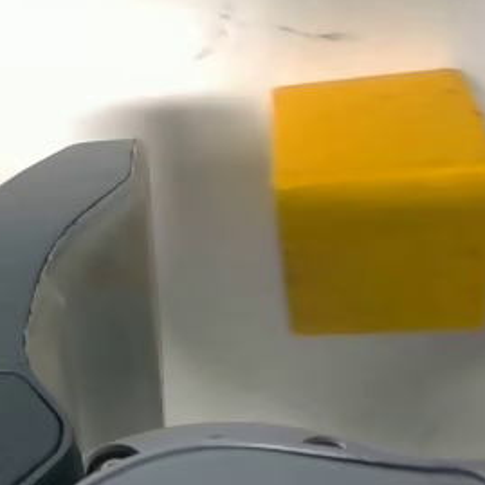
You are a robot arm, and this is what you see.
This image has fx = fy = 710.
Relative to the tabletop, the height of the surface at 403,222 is 5 centimetres.
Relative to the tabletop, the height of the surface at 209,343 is 0 centimetres.
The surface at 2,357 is 10 centimetres above the tabletop.
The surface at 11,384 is 10 centimetres above the tabletop.
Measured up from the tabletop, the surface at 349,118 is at 2 centimetres.
